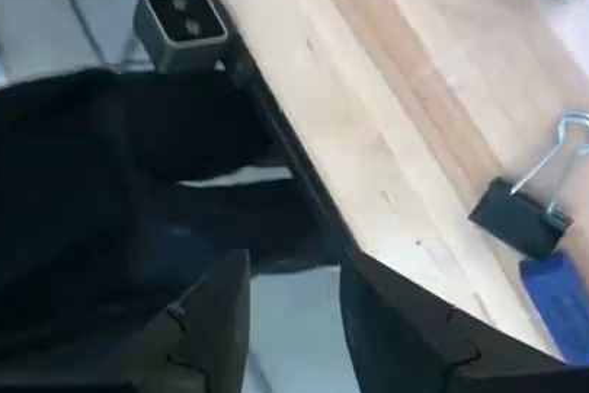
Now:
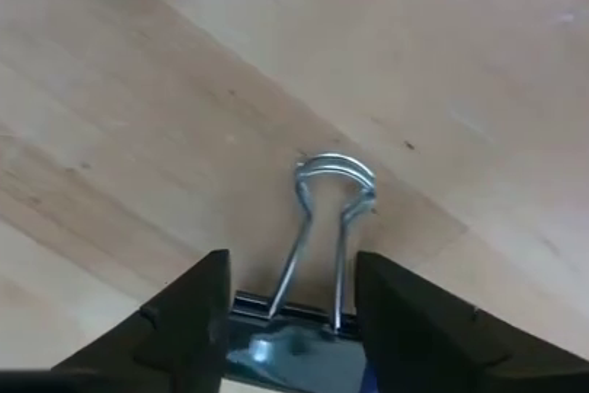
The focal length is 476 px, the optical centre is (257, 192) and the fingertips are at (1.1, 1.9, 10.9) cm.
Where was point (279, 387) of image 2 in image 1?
[505, 240]
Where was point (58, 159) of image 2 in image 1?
[448, 81]
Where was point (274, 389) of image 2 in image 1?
[501, 240]
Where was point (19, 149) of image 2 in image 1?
[431, 71]
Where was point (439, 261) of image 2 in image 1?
out of view
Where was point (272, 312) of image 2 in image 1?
[512, 193]
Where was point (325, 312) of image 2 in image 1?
[542, 203]
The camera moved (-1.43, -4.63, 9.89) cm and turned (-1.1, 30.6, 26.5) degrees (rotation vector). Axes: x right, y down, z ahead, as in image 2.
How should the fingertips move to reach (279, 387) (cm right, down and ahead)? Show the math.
Match in image 1: (505, 240)
Lens distortion: small
With the camera's turn undone = (505, 240) rotated by (1.1, -30.6, -26.5) degrees = (233, 178)
Shift in y = 178 - 387 = -209 px
Pixels from centre = 178 - 192 = -14 px
Depth = (focal length · move down - pixels from centre · move ahead) / shift = (476 · (-4.63) - (-14) · 9.89) / (-209) = (-2203.88 - (-138.46)) / (-209) = -2065.42 / (-209) = 9.9 cm
Right of the camera = (x - centre x) · depth / focal length = (279 - 257) · 9.9 / 476 = 0.5 cm
Down from the camera = (y - centre y) · depth / focal length = (387 - 192) · 9.9 / 476 = 4.1 cm
Offset = (right, down, depth) - fingertips = (0.5, 4.1, 9.9) - (1.1, 1.9, 10.9) = (-0.6, 2.2, -1.0) cm
Between the fingers? maybe
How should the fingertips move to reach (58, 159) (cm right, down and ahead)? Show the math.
Match in image 1: (448, 81)
Lens distortion: small
With the camera's turn undone = (448, 81) rotated by (1.1, -30.6, -26.5) degrees = (124, 62)
Shift in y = 62 - 159 = -97 px
Pixels from centre = 62 - 192 = -130 px
Depth = (focal length · move down - pixels from centre · move ahead) / shift = (476 · (-4.63) - (-130) · 9.89) / (-97) = (-2203.88 - (-1285.7)) / (-97) = -918.18 / (-97) = 9.5 cm
Right of the camera = (x - centre x) · depth / focal length = (58 - 257) · 9.5 / 476 = -4.0 cm
Down from the camera = (y - centre y) · depth / focal length = (159 - 192) · 9.5 / 476 = -0.7 cm
Offset = (right, down, depth) - fingertips = (-4.0, -0.7, 9.5) - (1.1, 1.9, 10.9) = (-5.1, -2.6, -1.4) cm
Between the fingers? no
